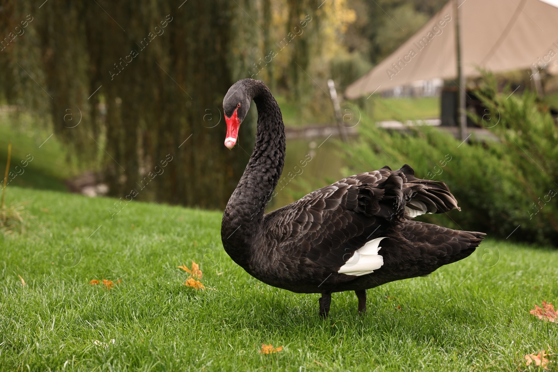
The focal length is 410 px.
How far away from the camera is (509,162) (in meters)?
5.22

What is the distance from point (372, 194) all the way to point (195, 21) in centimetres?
549

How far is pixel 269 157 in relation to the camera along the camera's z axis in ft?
7.82

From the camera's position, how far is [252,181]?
2328 mm

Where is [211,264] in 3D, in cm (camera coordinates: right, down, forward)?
(-55, 63, 330)

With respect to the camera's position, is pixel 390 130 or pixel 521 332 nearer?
pixel 521 332

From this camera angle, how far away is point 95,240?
385cm

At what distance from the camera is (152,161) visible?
24.2 ft

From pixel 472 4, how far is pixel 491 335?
9.80 m

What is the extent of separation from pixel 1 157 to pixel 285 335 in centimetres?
1282

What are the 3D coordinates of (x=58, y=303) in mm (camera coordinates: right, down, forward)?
(-1321, 707, 2445)

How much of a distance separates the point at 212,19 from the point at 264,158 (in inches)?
192

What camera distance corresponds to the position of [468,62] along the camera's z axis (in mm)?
9547

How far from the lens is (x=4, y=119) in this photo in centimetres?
1517

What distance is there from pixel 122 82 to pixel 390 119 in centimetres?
488

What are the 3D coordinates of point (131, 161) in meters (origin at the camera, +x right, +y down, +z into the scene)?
(-2.74, -0.45, 7.59)

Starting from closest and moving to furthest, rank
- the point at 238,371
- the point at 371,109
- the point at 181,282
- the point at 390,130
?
the point at 238,371 → the point at 181,282 → the point at 390,130 → the point at 371,109

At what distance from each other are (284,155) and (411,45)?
32.2 feet

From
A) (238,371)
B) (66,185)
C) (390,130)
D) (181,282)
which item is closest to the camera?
(238,371)

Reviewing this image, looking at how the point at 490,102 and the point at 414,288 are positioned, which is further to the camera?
the point at 490,102

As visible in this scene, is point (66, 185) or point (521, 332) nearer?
point (521, 332)

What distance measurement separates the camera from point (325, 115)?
18203mm

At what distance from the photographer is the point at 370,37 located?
40.3 meters
